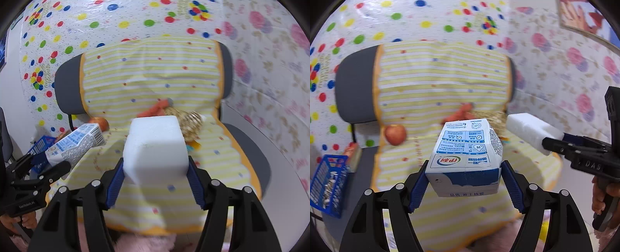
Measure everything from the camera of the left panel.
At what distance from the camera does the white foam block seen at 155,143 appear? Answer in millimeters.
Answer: 132 millimeters
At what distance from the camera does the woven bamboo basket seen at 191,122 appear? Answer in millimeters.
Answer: 328 millimeters
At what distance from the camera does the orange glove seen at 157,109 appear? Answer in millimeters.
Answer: 426 millimeters
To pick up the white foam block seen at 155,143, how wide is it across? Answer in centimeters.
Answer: 6.8 centimeters
